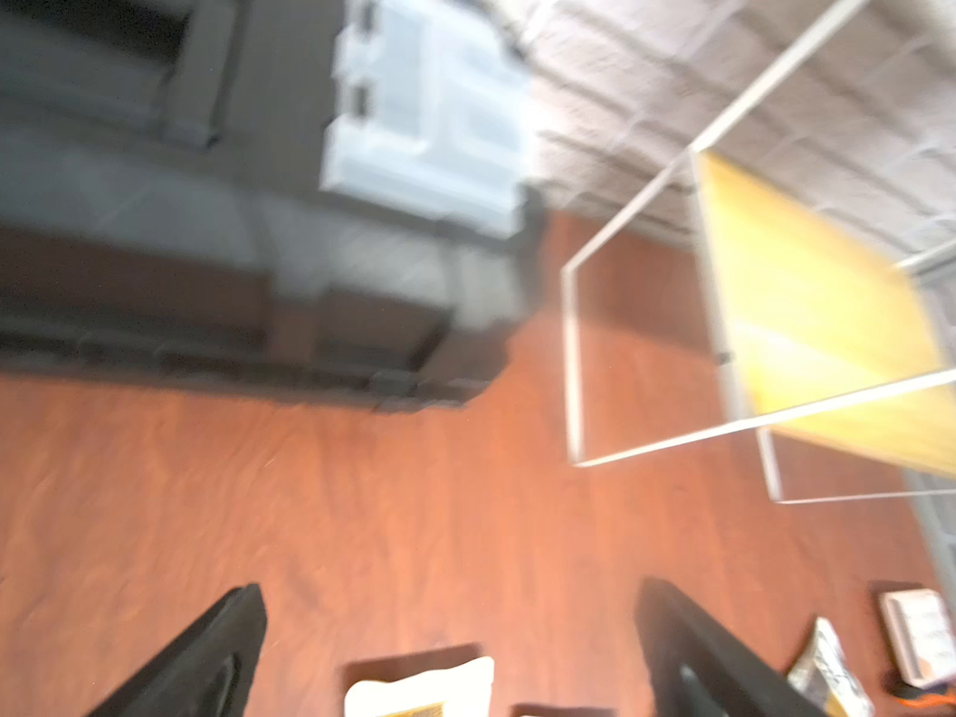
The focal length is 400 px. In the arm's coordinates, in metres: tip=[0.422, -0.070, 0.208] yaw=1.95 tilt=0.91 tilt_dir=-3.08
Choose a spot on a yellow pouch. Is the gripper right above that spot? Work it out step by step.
Yellow pouch: at (423, 685)
Going straight down, the gripper lands at: (342, 559)
Error right in the picture ≈ 0.056 m
Error up in the picture ≈ -0.071 m
Picture right, in the arm's axes = (cos(yaw), sin(yaw)) = (cos(1.95), sin(1.95)) = (-0.370, 0.929)
Picture up, in the arm's axes = (-sin(yaw), cos(yaw)) = (-0.929, -0.370)
Move = error right × picture right + error up × picture up = 0.056 × (-0.370, 0.929) + (-0.071) × (-0.929, -0.370) = (0.045, 0.078) m
Goal = tip + move = (0.422, -0.070) + (0.045, 0.078) = (0.467, 0.008) m
Length of the move = √(0.045² + 0.078²) = 0.090 m
Lined up (within 0.02 m)? 0.090 ≥ 0.02, so no
